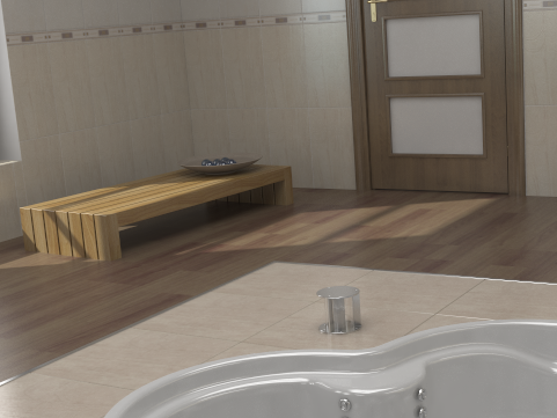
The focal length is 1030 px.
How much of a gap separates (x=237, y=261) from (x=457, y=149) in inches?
71.3

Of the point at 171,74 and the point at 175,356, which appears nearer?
the point at 175,356

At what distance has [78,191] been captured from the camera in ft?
19.5

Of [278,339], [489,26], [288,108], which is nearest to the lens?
[278,339]

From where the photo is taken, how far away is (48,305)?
4165 millimetres

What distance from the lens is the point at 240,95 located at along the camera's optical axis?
6577 millimetres

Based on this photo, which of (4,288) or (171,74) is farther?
(171,74)

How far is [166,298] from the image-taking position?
4132mm

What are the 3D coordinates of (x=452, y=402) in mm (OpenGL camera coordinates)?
(580, -646, -3391)

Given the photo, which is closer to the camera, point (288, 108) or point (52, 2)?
point (52, 2)

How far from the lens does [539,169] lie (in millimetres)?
5613

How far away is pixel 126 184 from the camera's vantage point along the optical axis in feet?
18.6

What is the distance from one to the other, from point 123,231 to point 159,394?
2.52 metres

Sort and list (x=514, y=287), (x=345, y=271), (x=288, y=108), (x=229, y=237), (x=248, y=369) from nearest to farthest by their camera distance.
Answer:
1. (x=248, y=369)
2. (x=514, y=287)
3. (x=345, y=271)
4. (x=229, y=237)
5. (x=288, y=108)

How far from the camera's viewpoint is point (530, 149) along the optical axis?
5615mm

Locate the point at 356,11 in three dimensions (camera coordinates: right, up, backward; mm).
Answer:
(453, 1152, -6011)

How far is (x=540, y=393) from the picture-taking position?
3394mm

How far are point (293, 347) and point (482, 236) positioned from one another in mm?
1685

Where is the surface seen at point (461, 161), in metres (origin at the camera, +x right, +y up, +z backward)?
(1.05, 0.27, -5.87)

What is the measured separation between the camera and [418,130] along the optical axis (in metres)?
5.99

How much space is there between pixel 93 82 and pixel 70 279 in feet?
5.94

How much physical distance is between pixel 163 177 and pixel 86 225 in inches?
39.2

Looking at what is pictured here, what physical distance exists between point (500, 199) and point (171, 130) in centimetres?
222
